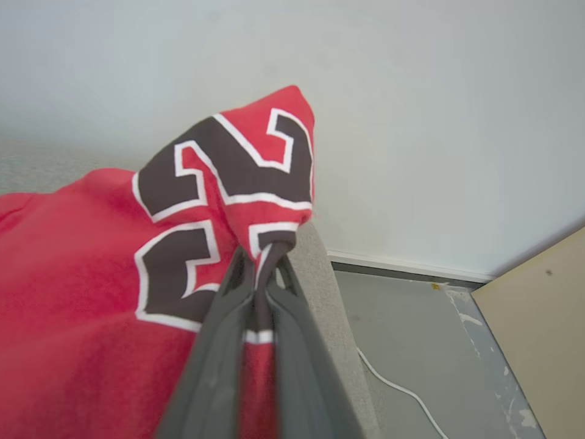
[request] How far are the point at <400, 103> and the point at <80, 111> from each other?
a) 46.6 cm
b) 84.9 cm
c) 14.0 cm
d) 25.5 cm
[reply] a
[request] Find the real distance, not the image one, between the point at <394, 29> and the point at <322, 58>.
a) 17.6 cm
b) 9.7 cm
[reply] b
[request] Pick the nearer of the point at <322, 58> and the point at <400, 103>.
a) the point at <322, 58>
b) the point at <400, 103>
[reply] a
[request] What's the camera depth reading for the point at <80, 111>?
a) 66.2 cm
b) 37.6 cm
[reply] b
